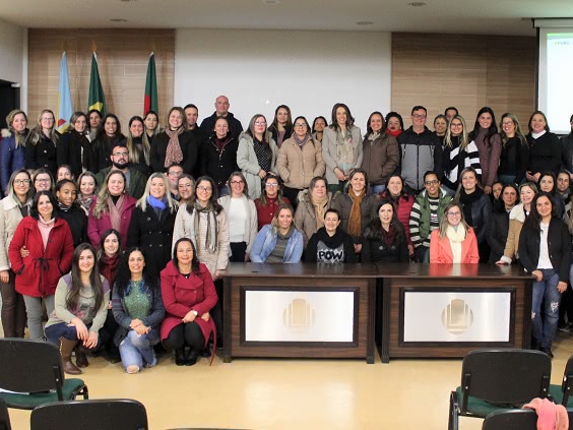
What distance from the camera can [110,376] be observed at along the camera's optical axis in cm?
621

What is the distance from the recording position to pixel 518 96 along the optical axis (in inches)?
435

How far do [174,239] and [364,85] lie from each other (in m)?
4.92

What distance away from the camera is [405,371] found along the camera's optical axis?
637 cm

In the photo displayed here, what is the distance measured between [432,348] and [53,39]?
6.88m

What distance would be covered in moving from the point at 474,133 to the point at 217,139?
258 cm

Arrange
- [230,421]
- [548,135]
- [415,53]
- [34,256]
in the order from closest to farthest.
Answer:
1. [230,421]
2. [34,256]
3. [548,135]
4. [415,53]

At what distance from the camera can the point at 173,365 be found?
6555mm

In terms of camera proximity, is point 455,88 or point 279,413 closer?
point 279,413

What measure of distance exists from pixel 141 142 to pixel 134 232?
166 cm

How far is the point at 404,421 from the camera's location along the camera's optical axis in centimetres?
519

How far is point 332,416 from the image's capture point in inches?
208

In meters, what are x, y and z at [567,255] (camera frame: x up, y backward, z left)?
(-0.33, -6.84, -2.26)

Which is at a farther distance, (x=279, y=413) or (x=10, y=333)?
(x=10, y=333)

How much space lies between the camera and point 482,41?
11.0m

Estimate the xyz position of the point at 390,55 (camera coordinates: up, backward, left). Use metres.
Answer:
(2.06, -10.97, -1.34)

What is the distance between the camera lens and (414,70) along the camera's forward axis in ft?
36.0

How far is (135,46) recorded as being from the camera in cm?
1098

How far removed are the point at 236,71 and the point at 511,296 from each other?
5542 millimetres

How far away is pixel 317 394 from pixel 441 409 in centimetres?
84

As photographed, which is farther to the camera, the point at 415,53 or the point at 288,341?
the point at 415,53

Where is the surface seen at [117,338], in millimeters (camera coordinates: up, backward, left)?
(-934, -6467, 1285)

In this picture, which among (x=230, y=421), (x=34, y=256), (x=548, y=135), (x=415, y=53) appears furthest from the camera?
(x=415, y=53)
